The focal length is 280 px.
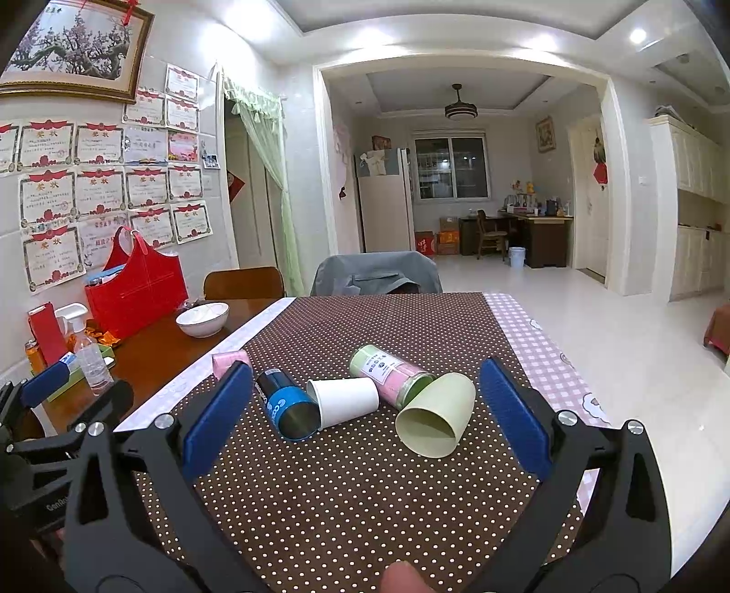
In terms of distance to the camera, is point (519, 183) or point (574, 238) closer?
point (574, 238)

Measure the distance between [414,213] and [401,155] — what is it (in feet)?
4.921

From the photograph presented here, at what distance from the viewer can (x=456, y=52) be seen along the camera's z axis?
1.867 metres

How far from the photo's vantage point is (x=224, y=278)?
1.168 metres

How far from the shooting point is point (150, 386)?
43.9cm

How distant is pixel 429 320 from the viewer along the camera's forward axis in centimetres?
67.3

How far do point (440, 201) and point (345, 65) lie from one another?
10.572 feet

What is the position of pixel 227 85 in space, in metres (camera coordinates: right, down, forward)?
(-0.943, -1.340, 1.392)

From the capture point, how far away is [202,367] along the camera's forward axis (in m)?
0.523

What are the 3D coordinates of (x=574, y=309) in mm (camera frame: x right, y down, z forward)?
(1923, 245, 2079)

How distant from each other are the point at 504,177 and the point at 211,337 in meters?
5.158

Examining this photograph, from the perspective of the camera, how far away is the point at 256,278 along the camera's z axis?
114.0 cm

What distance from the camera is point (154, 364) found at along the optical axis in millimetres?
526

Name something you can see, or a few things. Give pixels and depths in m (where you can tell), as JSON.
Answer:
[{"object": "white paper cup", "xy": [345, 402], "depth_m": 0.346}, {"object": "pale green cup", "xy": [436, 422]}, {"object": "pink cup", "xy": [226, 363]}, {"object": "pink checked cloth", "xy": [552, 361], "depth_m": 0.427}, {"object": "green-pink cup", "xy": [388, 377], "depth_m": 0.376}, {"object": "blue-black cup", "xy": [288, 404], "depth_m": 0.320}]

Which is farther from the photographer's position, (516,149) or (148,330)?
(516,149)

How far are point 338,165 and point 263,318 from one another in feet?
7.881

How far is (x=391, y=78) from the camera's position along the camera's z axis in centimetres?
292.1

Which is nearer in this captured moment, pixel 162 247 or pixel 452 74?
pixel 162 247
